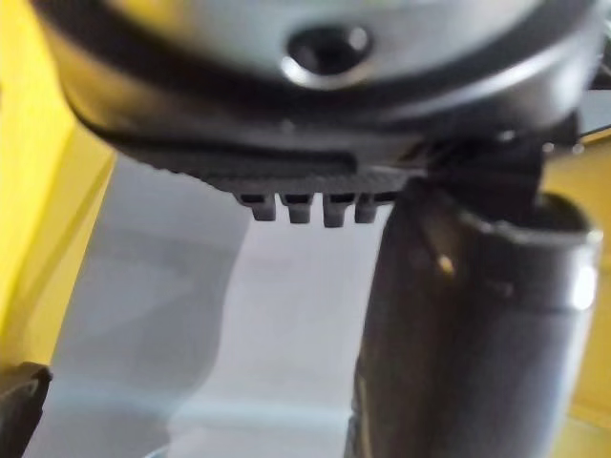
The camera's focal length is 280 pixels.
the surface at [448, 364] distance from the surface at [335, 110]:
0.05 m
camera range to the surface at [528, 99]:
0.05 m
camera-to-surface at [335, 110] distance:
0.05 m
